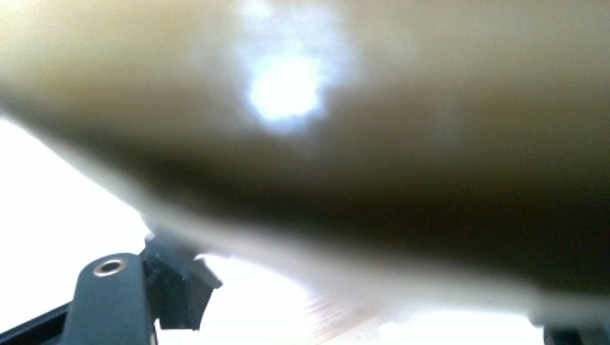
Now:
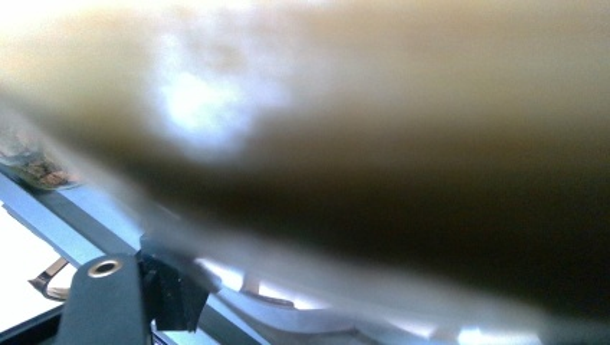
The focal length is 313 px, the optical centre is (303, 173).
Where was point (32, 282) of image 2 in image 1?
out of view
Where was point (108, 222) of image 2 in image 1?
out of view
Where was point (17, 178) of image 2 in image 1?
out of view
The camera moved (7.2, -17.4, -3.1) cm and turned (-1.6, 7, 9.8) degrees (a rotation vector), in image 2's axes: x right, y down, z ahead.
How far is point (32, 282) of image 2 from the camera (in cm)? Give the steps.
In image 1: out of view, so can't triangulate
Estimated depth ~ 17.9 cm
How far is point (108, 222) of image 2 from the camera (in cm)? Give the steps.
In image 1: out of view, so can't triangulate
Estimated depth ~ 17.3 cm
